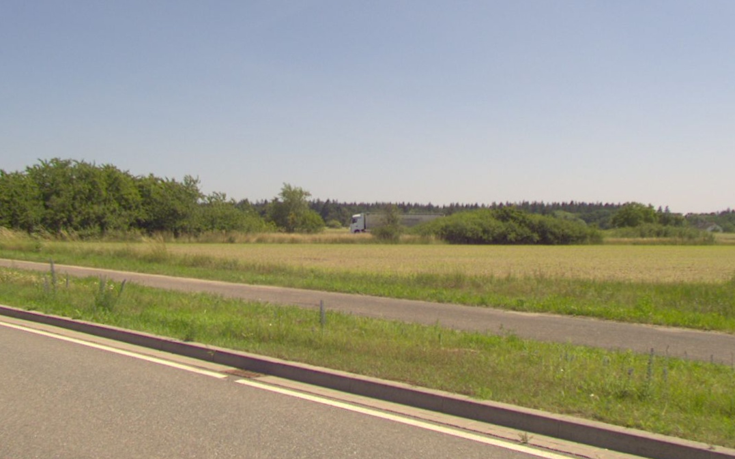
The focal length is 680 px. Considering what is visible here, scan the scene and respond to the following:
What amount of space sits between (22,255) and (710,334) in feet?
84.4

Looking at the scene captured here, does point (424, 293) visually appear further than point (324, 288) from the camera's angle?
No

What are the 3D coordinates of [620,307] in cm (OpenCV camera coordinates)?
(423, 126, 1179)

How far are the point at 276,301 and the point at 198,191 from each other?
209ft

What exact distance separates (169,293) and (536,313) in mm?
7208

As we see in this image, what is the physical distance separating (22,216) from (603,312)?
213ft

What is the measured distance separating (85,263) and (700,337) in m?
19.1

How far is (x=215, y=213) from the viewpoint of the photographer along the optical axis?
73765 millimetres

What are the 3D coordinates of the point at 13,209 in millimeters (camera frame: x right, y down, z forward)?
(-34980, -1854, 65086)

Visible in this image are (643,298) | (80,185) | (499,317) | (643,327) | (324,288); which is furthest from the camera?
(80,185)

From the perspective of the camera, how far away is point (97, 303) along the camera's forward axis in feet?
35.9

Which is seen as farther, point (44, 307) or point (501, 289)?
point (501, 289)

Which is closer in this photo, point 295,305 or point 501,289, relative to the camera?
point 295,305

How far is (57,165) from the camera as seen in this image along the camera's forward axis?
7135 centimetres

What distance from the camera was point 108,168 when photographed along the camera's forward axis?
2861 inches

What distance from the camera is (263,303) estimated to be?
1221 cm

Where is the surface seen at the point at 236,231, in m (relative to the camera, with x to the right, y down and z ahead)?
(-14.52, 0.24, 74.36)

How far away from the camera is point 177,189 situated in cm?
7247

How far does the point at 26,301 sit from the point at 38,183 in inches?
2553

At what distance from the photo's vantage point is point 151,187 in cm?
7340

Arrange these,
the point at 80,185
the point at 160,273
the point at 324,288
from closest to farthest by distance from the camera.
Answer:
1. the point at 324,288
2. the point at 160,273
3. the point at 80,185

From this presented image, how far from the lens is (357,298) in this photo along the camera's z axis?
13791 millimetres

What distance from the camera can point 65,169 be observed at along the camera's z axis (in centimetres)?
7029
